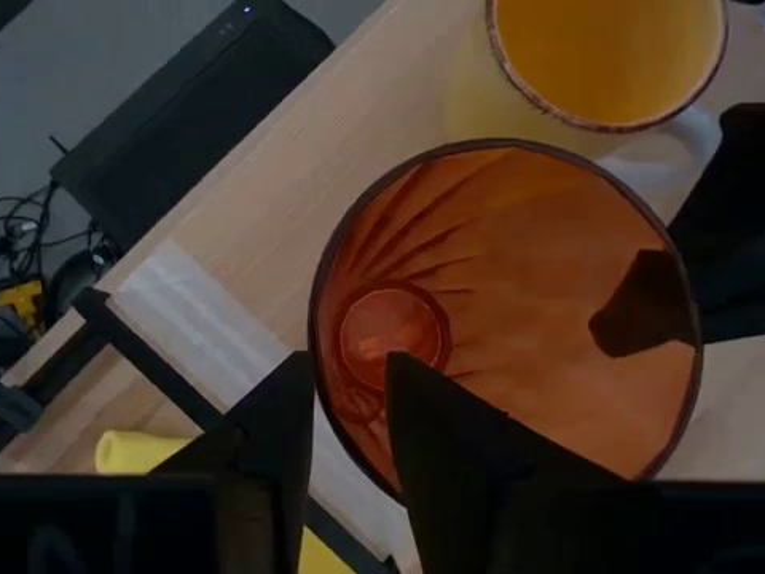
(1) Is the white handle at [692, 128] to your left, gripper-wise?
Solution: Nope
(2) How much reach is still needed along the approach axis to get level with the mug at [582, 72] (m)? A rough figure will do. Number only.
Solution: 0.10
(3) How much should the hand move in the plane normal to the approach direction to point right at the mug at [582, 72] (m)? A rough figure will do. Number only. Count right and down as positive.
Solution: 0.08, -0.07
